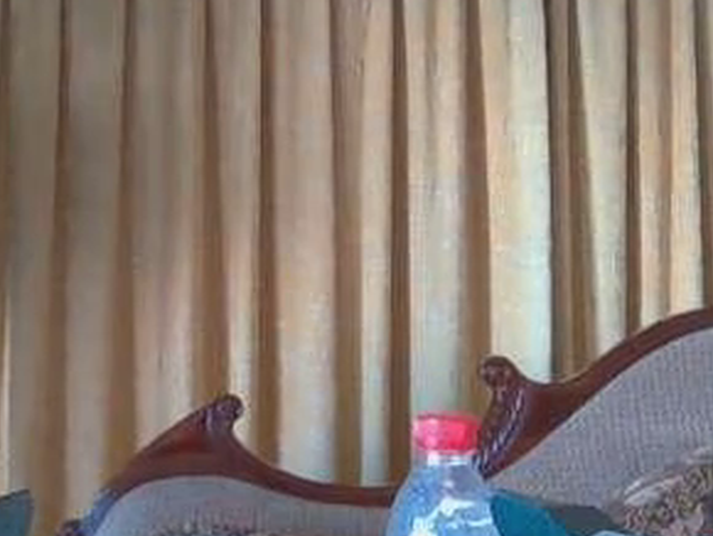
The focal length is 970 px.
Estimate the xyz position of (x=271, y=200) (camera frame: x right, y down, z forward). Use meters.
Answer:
(-0.228, -0.177, 2.547)

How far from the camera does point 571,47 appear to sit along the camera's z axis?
2.669 metres

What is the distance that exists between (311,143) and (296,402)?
2.217 feet

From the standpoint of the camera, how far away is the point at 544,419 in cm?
205.8

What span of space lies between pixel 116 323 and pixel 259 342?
0.380 m

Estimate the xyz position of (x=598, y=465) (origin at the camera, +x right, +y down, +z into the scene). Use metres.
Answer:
(0.465, 0.388, 1.967)

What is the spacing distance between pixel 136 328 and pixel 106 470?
380 millimetres

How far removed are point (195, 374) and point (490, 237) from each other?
0.848 meters

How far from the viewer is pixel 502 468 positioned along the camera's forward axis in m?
2.023

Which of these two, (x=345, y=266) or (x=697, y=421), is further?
(x=345, y=266)

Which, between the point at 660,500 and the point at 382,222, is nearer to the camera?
the point at 660,500

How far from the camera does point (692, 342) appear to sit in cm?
207.4

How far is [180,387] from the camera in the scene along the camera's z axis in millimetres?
2487

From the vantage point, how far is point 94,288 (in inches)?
98.15

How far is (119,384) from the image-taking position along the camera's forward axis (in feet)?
8.187

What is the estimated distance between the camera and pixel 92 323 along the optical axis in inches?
97.99
